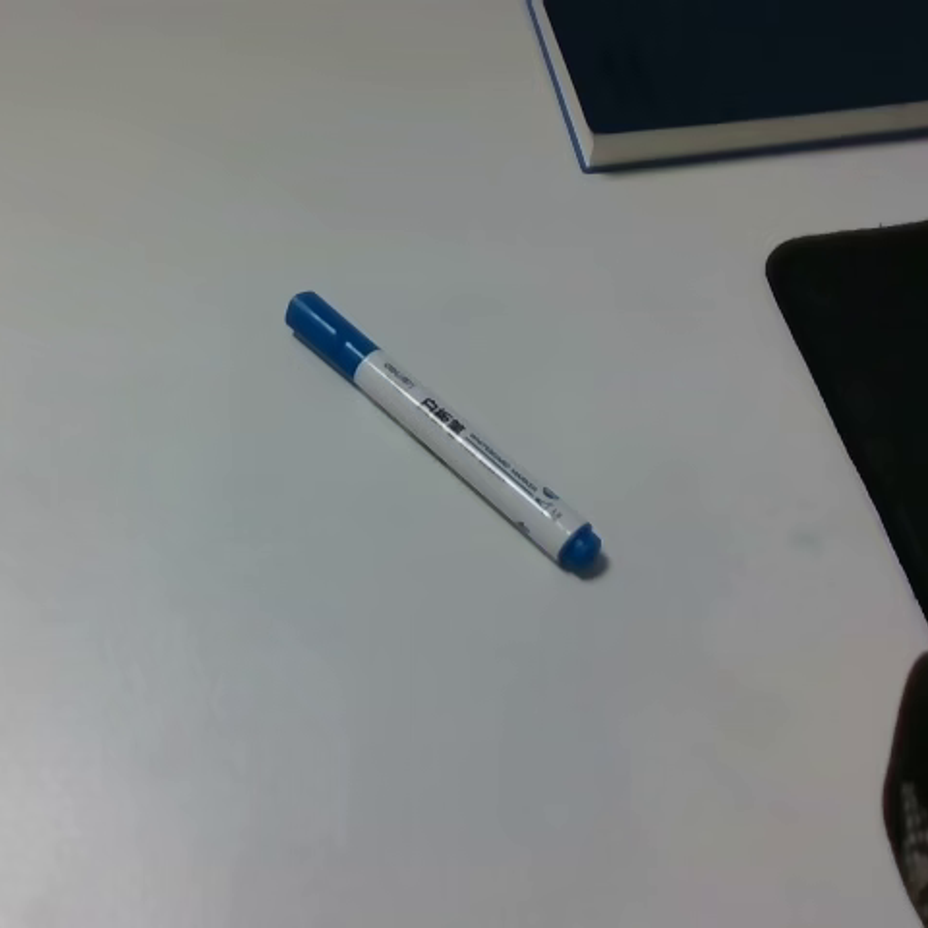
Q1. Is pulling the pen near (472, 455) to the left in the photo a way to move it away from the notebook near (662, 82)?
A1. yes

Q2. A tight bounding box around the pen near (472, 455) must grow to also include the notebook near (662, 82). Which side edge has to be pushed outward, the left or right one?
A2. right

